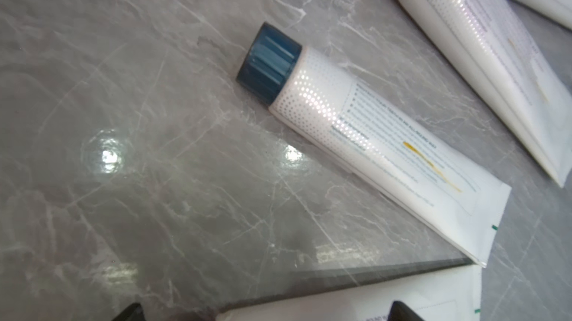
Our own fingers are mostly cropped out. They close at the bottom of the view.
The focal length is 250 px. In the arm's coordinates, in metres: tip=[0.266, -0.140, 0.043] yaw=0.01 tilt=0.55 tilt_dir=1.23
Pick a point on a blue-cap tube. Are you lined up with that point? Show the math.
Blue-cap tube: at (363, 140)
Going straight down, the gripper lands at: (256, 286)
Offset right in the image: about 0.043 m
Offset up in the image: about 0.065 m
Image right, in the arm's axes = (cos(yaw), sin(yaw)) = (cos(0.01), sin(0.01)) = (1.000, 0.010)
Image up, in the arm's axes = (-sin(yaw), cos(yaw)) = (-0.010, 1.000)
Move = offset right * image right + offset up * image up = 0.043 * (1.000, 0.010) + 0.065 * (-0.010, 1.000) = (0.042, 0.065) m
New position = tip + move = (0.266, -0.140) + (0.042, 0.065) = (0.308, -0.075) m
Distance to move = sqrt(0.042^2 + 0.065^2) = 0.077 m
Lined up (within 0.02 m)? 0.077 >= 0.02, so no
